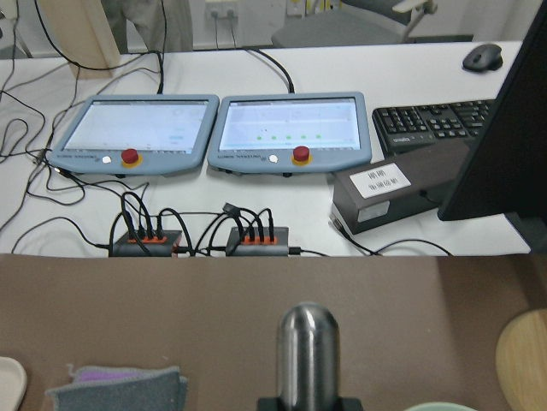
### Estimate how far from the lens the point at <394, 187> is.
60.1 centimeters

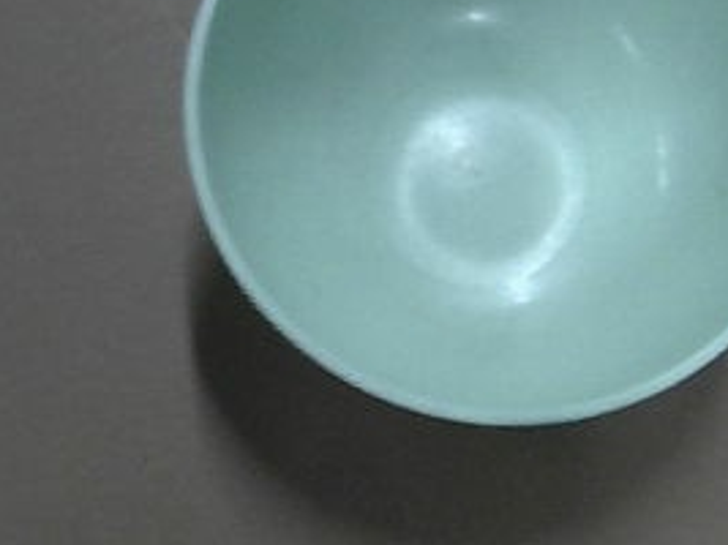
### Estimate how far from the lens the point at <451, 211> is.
30.8 centimeters

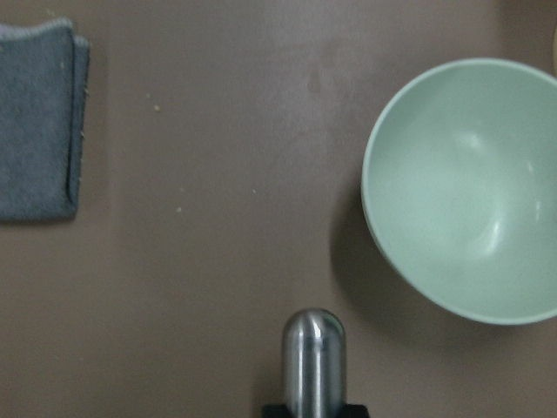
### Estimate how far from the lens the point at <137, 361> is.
23.0 centimeters

